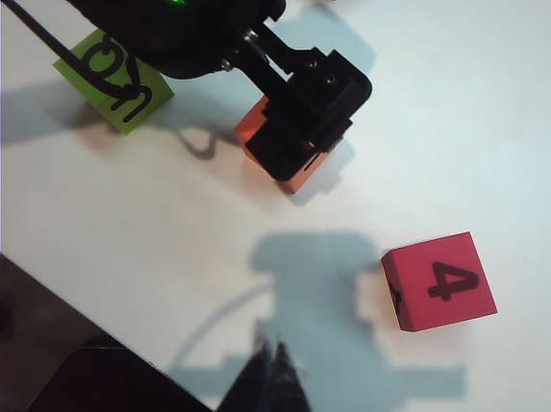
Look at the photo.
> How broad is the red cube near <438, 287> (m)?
Width-wise, the red cube near <438, 287> comes in at 0.06 m.
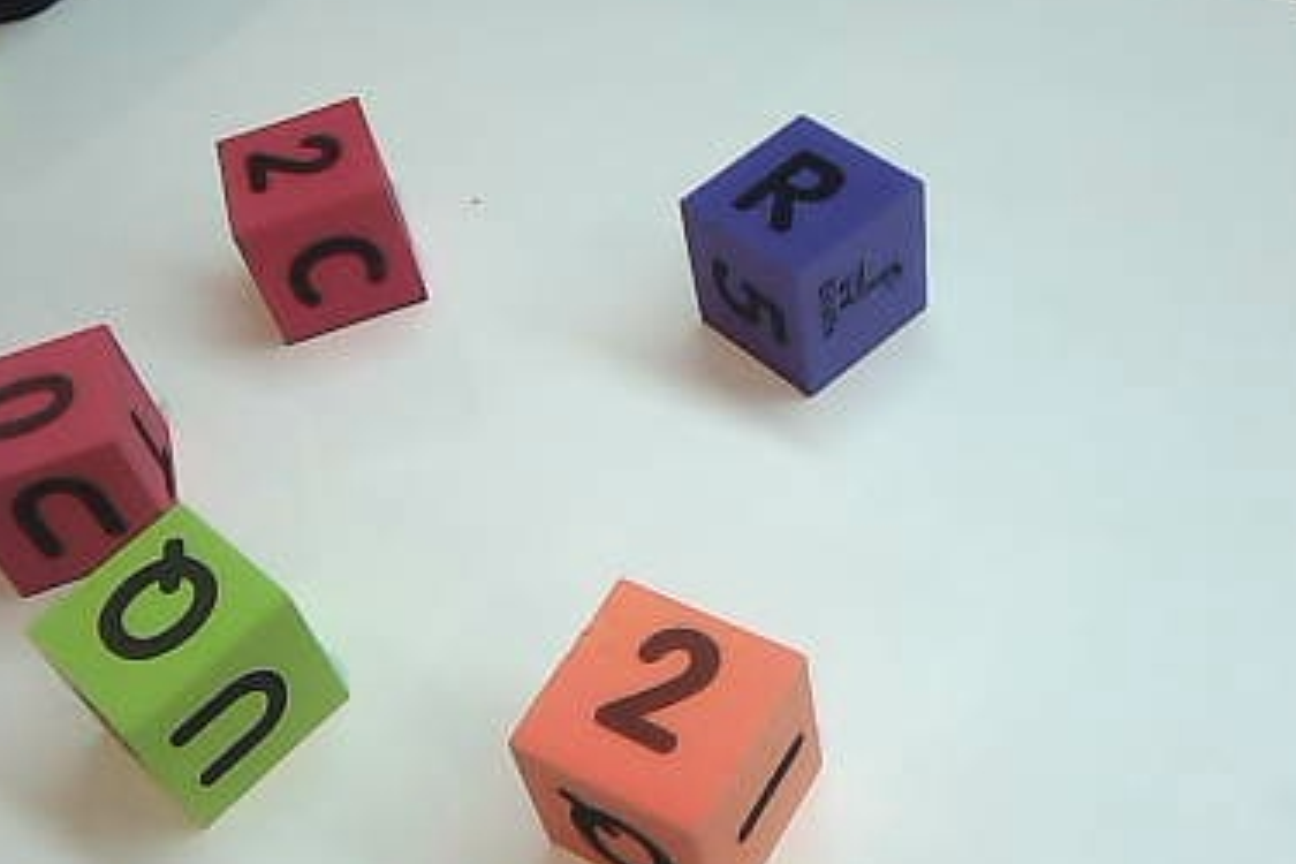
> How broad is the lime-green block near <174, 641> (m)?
Width-wise, the lime-green block near <174, 641> comes in at 0.07 m.
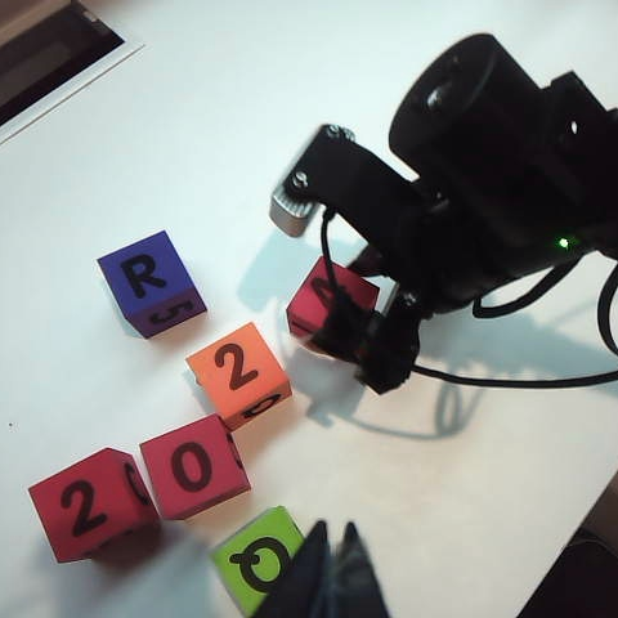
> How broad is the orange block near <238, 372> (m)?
Width-wise, the orange block near <238, 372> comes in at 0.05 m.
